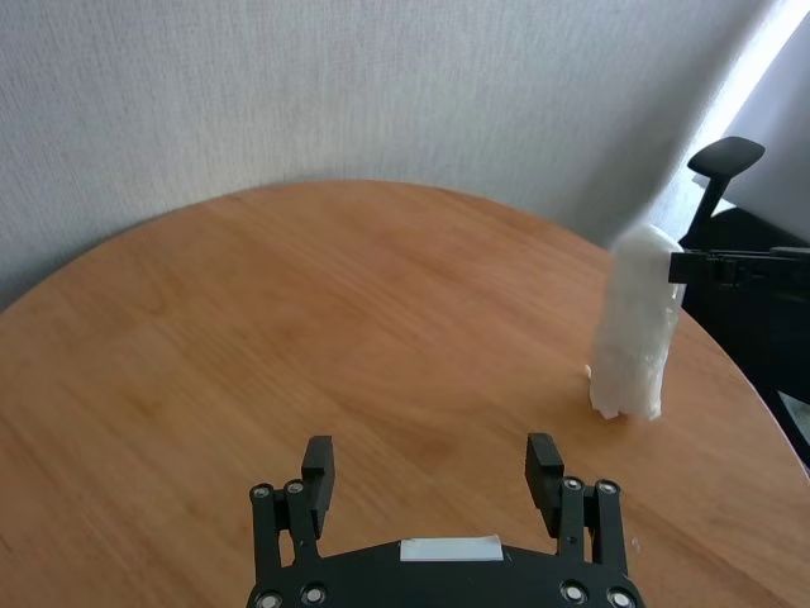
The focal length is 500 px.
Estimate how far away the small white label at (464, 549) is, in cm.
11.4
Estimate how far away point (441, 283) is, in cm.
44.1
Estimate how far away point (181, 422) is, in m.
0.326
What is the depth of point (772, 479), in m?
0.330
